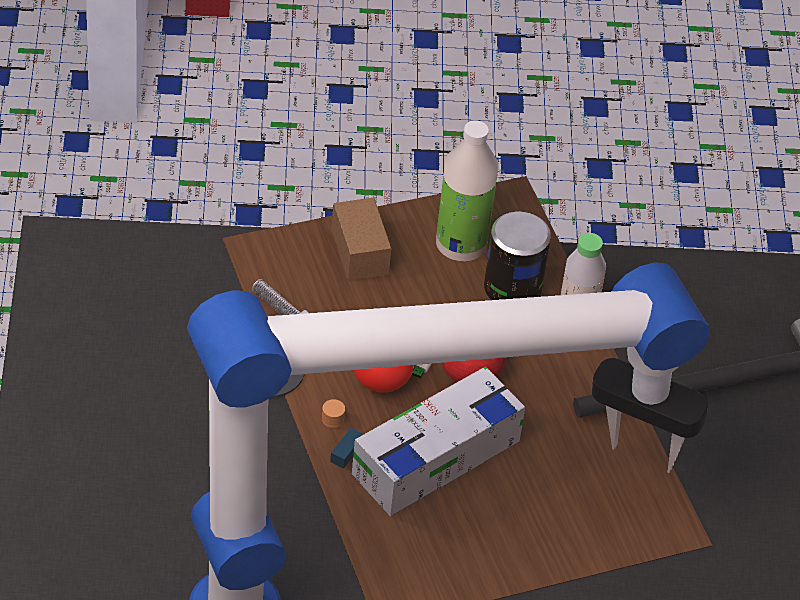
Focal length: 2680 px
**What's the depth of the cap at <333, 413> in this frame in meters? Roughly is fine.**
3.2

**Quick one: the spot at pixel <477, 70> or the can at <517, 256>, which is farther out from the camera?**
spot at pixel <477, 70>

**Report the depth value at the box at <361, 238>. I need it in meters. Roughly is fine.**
3.4

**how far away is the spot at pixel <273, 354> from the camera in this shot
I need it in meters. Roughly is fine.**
2.6

